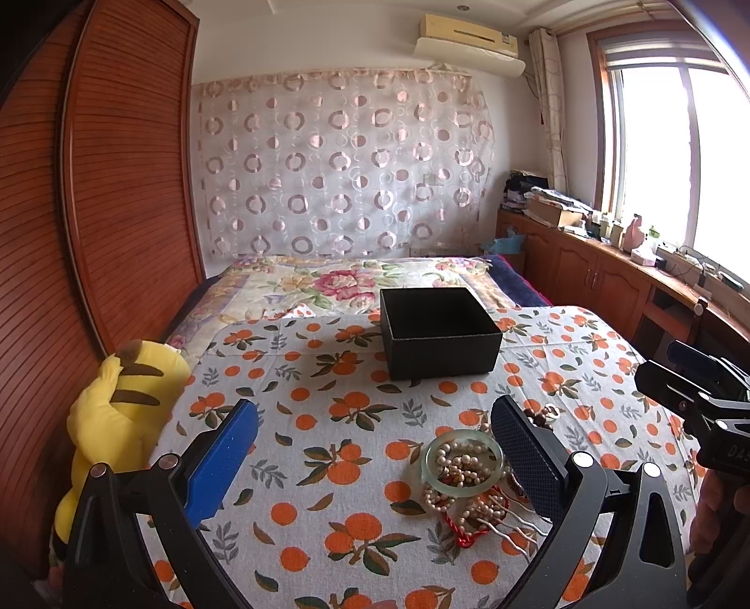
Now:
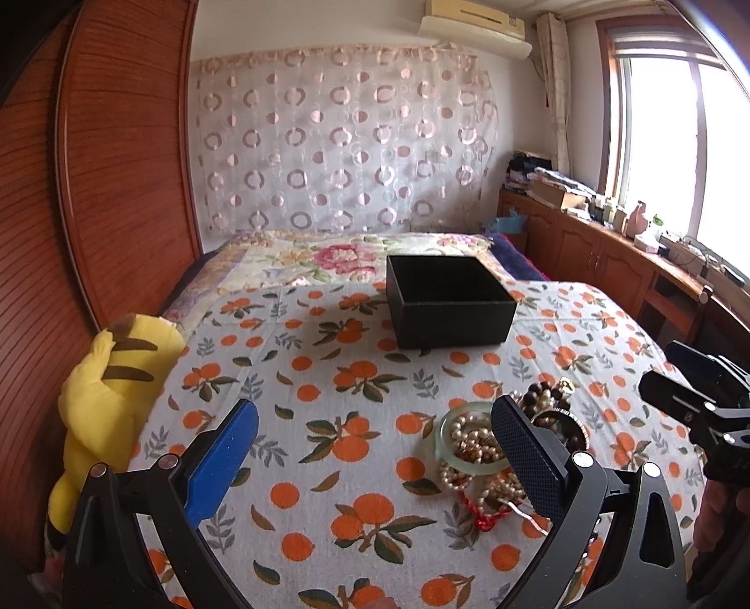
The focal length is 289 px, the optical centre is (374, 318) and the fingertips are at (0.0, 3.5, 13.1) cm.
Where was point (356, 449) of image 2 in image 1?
[349, 473]
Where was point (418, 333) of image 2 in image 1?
[408, 365]
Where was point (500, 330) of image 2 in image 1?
[487, 361]
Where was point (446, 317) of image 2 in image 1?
[434, 351]
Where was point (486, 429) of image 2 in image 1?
[468, 455]
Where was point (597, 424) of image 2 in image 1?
[581, 447]
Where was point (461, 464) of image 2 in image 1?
[444, 488]
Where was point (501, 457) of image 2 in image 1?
[483, 480]
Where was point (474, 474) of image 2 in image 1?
[456, 496]
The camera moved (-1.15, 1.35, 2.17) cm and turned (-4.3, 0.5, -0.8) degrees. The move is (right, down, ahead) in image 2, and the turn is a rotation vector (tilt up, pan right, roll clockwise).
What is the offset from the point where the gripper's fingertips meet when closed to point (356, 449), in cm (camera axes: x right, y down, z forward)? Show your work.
Same point in image 1: (349, 473)
Lens distortion: too large to triangulate
Depth by eye ~ 20.5 cm
Right of the camera ~ -1.4 cm
Down from the camera ~ 10.0 cm
Offset = (right, down, depth) - fingertips = (-1.4, 10.0, 20.5) - (0.0, 3.5, 13.1) = (-1.4, 6.5, 7.4) cm
Would closing now pinch that exact spot? no
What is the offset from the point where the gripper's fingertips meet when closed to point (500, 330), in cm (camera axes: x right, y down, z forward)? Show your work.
Same point in image 1: (487, 361)
Lens distortion: too large to triangulate
Depth by eye ~ 29.7 cm
Right of the camera ~ 13.9 cm
Down from the camera ~ 1.3 cm
Offset = (right, down, depth) - fingertips = (13.9, 1.3, 29.7) - (0.0, 3.5, 13.1) = (13.9, -2.2, 16.6) cm
Would closing now pinch that exact spot? no
